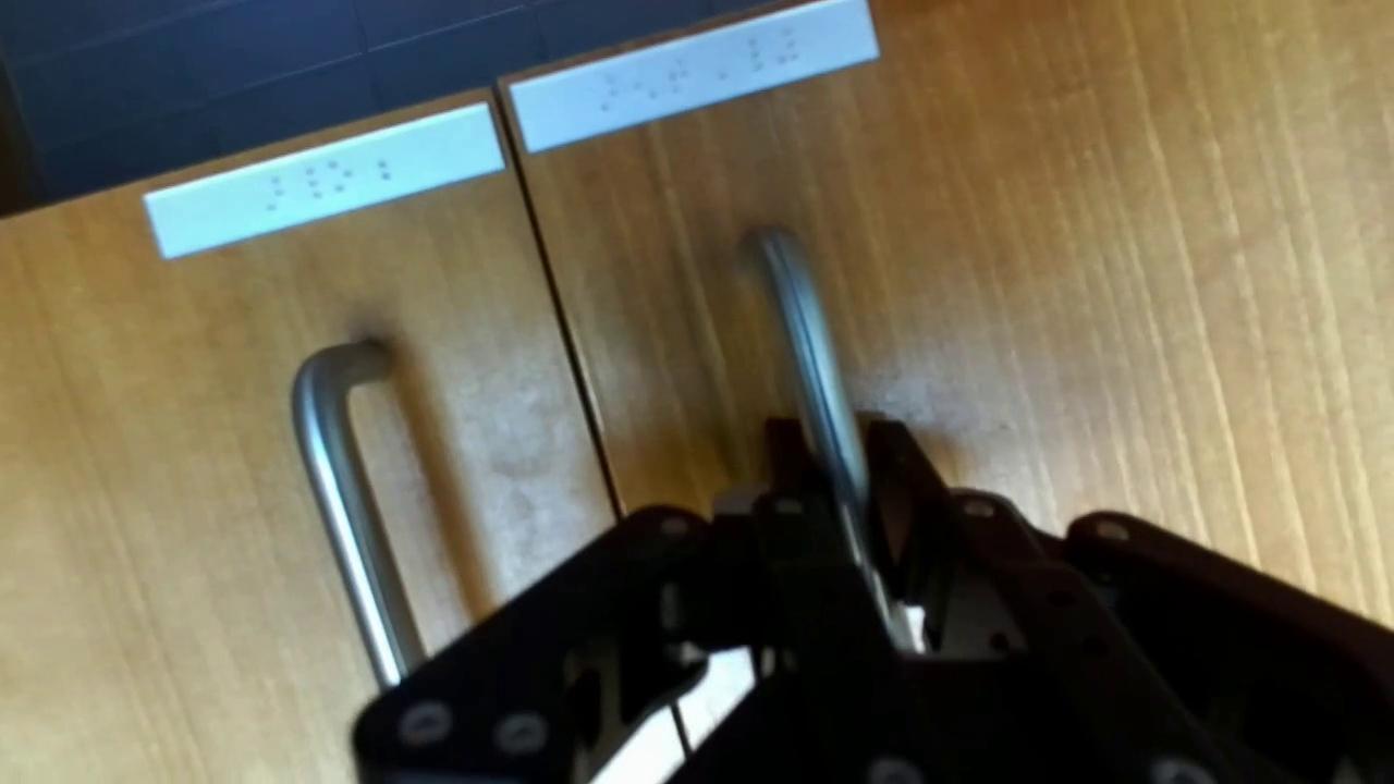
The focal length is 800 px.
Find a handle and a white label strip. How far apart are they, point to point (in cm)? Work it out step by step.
Handle: at (345, 366), depth ≈ 15.7 cm
White label strip: at (438, 150), depth ≈ 17.6 cm
Difference across the image ≈ 5.0 cm
Depth difference = 17.6 - 15.7 = 1.9 cm
Total distance = √(difference across the image² + depth difference²) = √(5.0² + 1.9²) = 5.3 cm
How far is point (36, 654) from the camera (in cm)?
17.9
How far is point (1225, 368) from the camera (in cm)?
17.1
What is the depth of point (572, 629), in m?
0.097
